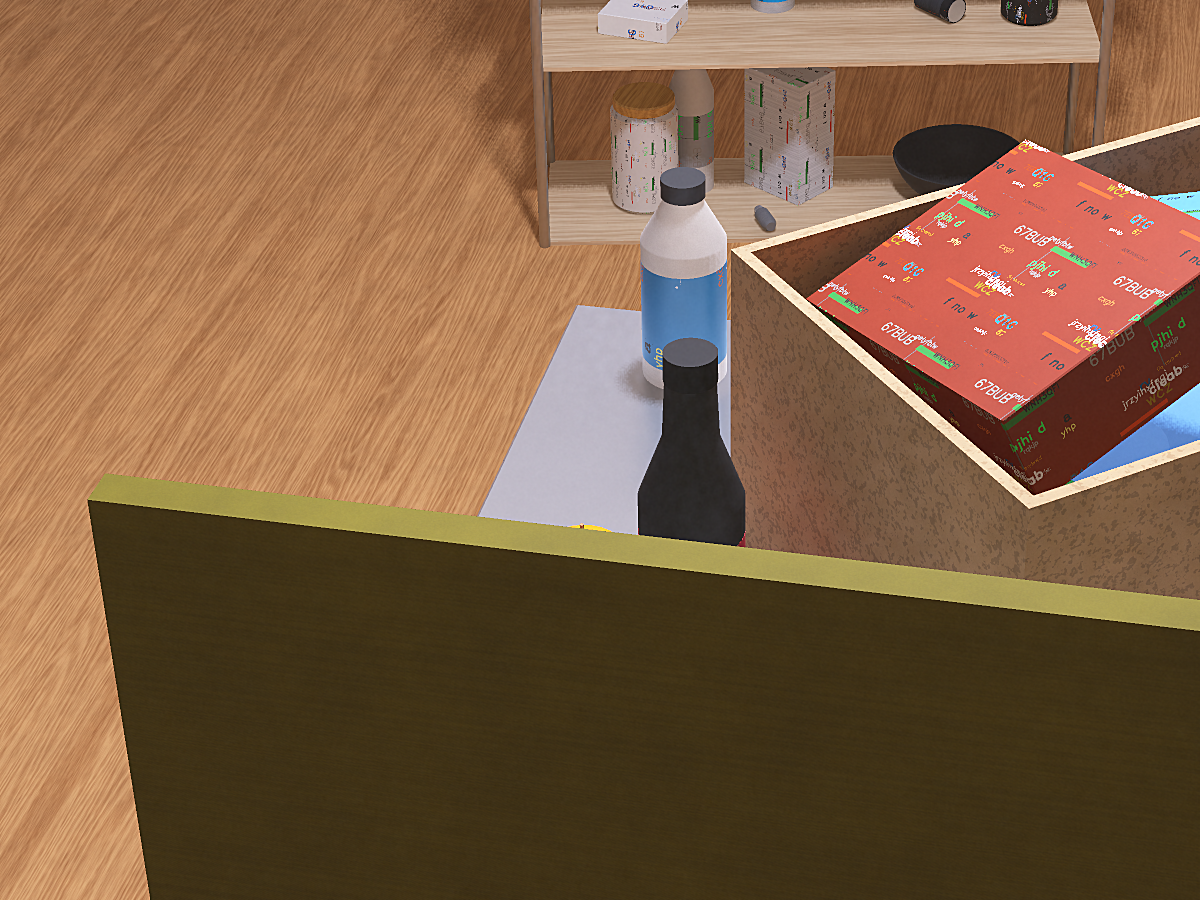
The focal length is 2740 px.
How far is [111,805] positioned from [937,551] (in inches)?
53.50

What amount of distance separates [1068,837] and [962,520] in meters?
0.324

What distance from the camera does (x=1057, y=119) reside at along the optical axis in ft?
12.327

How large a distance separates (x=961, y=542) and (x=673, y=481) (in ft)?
0.537

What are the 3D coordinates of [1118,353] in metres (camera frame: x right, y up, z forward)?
(0.271, 0.051, 1.435)

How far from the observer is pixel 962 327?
1496mm

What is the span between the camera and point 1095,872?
113.2 centimetres

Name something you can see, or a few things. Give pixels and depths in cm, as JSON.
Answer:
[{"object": "bottle", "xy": [682, 272], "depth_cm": 181.5}]

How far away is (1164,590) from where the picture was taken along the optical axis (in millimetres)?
1440

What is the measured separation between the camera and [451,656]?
114.9 cm

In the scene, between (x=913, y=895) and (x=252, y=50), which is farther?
(x=252, y=50)

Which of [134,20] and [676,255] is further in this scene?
[134,20]

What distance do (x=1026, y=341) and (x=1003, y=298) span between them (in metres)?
0.048

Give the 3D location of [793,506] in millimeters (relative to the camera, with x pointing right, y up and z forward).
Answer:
(113, -33, 1603)

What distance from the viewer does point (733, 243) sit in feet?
11.463

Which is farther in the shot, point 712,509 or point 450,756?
point 712,509

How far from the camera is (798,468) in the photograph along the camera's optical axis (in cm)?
158.3

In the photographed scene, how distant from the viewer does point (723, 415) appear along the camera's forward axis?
1841 mm
